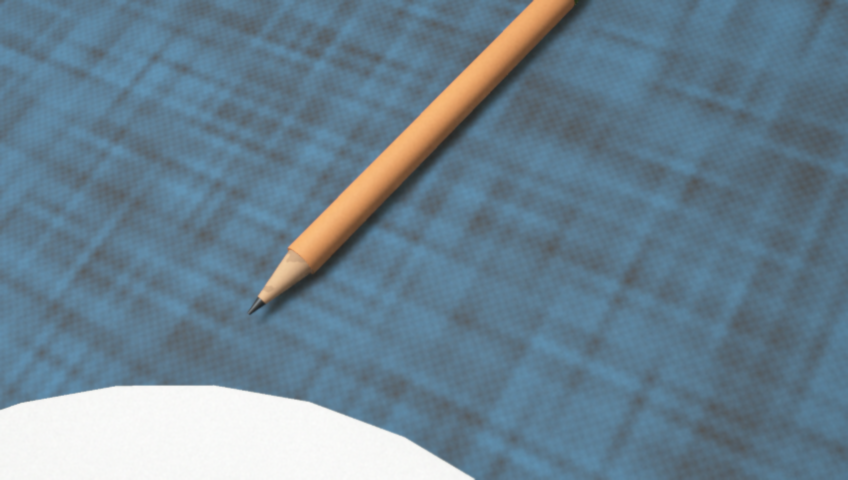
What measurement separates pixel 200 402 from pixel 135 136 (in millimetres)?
92

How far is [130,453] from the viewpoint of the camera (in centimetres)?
20.5

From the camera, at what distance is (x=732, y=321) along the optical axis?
0.211m

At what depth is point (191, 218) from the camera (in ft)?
0.818

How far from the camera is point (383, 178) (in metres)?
0.236

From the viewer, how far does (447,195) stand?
0.787 ft

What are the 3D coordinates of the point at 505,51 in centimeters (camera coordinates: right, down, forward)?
(2.1, -4.8, 25.0)

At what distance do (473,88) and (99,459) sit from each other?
0.123m

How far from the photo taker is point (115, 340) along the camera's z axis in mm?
235

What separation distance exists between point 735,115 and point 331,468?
128mm

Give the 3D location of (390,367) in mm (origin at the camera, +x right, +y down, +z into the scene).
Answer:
(-7, 28, 219)

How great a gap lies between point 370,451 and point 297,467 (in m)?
0.015

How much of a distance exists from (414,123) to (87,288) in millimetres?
91

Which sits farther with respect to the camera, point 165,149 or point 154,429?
point 165,149

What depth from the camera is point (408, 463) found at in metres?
0.192

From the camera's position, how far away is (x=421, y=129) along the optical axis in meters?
0.241

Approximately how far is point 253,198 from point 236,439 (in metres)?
0.070

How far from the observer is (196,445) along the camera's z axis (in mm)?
203

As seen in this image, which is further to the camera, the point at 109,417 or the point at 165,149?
the point at 165,149

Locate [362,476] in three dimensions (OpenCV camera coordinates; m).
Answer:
(-0.012, 0.047, 0.193)
